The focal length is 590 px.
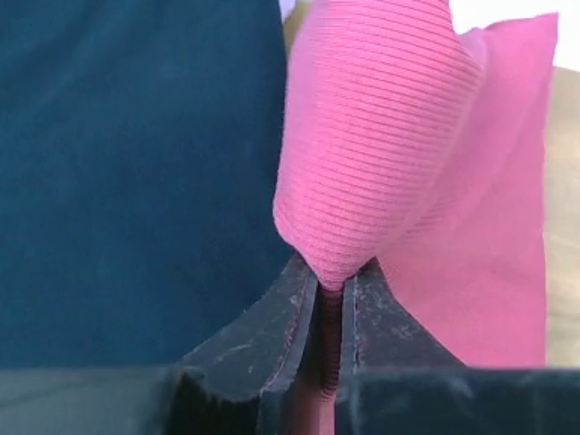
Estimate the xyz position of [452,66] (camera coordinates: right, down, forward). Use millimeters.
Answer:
(38, -36, 134)

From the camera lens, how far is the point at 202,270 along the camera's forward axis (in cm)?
29.0

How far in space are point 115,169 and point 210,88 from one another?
0.209 feet

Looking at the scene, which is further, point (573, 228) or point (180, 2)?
point (180, 2)

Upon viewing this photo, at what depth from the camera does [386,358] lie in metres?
0.08

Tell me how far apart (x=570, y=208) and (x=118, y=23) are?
0.26 m

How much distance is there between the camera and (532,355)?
0.840ft

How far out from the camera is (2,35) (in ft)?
1.07

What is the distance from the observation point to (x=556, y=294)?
281mm

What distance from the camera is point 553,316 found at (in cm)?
28.0

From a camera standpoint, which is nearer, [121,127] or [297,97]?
[297,97]

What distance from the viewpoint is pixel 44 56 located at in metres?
0.33

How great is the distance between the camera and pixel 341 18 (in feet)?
0.44

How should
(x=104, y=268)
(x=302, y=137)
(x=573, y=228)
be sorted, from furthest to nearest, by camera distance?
(x=104, y=268)
(x=573, y=228)
(x=302, y=137)

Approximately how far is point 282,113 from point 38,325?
0.529 feet

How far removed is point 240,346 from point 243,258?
7.84 inches

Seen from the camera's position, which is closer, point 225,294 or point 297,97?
point 297,97

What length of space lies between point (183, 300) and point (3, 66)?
0.16 meters

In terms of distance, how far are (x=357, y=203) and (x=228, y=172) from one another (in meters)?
0.16

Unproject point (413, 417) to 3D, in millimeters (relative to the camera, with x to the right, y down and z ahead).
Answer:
(7, 11, 32)

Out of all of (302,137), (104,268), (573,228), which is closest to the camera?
(302,137)

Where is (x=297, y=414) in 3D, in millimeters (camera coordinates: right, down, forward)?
(1, 26, 79)

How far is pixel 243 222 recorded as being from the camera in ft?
0.95
